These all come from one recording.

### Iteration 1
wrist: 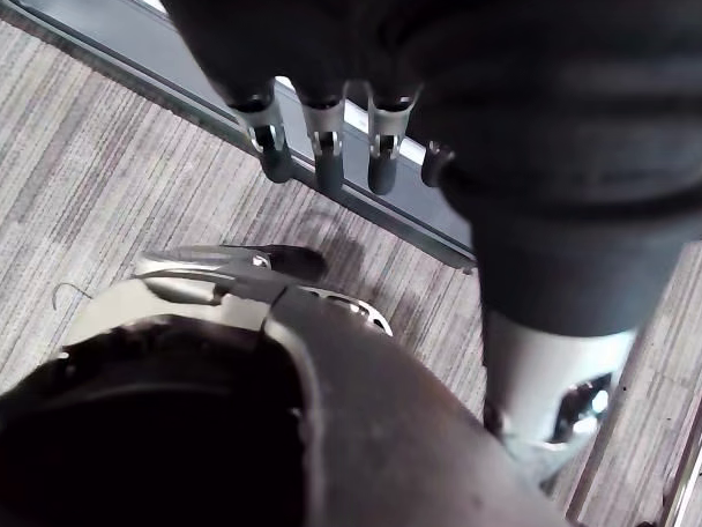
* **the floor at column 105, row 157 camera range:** 536 mm
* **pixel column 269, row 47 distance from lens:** 85 mm
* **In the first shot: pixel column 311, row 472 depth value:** 71 mm
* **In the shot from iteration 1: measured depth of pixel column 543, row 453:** 79 mm

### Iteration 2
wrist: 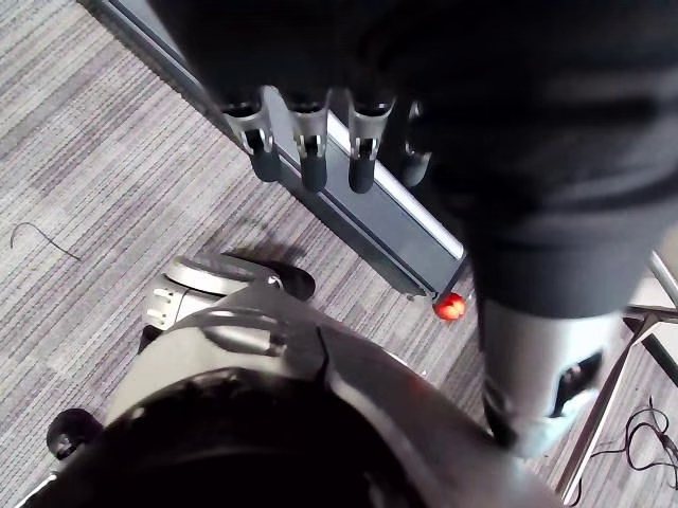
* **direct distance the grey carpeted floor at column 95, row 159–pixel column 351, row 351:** 567 mm
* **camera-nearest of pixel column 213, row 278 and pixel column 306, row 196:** pixel column 213, row 278
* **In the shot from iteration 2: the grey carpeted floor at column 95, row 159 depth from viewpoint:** 486 mm

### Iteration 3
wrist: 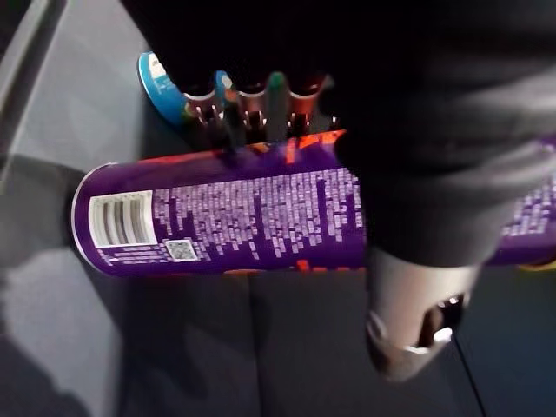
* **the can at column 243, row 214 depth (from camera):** 113 mm
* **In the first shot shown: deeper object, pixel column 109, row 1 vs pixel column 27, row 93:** pixel column 27, row 93
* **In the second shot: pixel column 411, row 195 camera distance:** 477 mm
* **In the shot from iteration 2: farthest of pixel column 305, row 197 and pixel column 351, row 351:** pixel column 305, row 197
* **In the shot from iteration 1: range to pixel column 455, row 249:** 463 mm
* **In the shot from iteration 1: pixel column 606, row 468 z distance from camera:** 670 mm
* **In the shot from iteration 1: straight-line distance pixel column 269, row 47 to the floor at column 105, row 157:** 574 mm
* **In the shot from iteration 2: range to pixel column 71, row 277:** 474 mm
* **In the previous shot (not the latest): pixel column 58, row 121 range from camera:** 472 mm
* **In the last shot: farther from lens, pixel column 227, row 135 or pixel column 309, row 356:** pixel column 309, row 356
